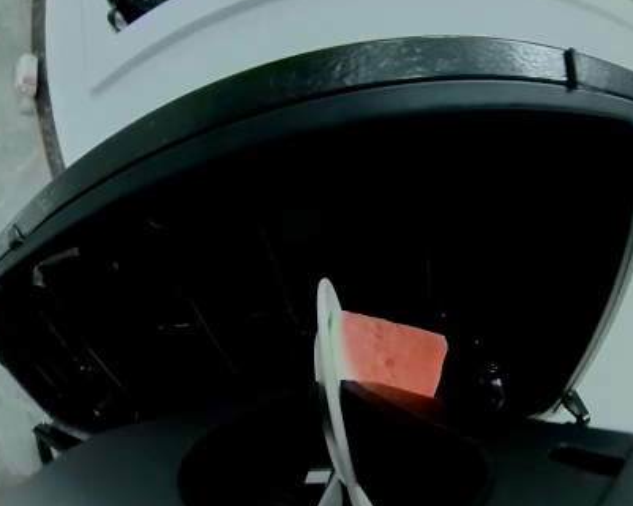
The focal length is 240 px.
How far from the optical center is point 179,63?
0.38 metres

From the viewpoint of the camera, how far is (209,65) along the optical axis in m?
0.38

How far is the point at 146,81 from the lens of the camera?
1.307ft

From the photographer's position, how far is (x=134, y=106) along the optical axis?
0.42 m

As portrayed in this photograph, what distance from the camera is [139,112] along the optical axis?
1.391 feet

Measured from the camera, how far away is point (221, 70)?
0.38 m

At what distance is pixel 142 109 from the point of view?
1.380ft

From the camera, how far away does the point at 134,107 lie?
421 mm

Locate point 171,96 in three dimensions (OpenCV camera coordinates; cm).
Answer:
(-30.4, -32.3, 40.8)

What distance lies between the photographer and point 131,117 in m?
0.43
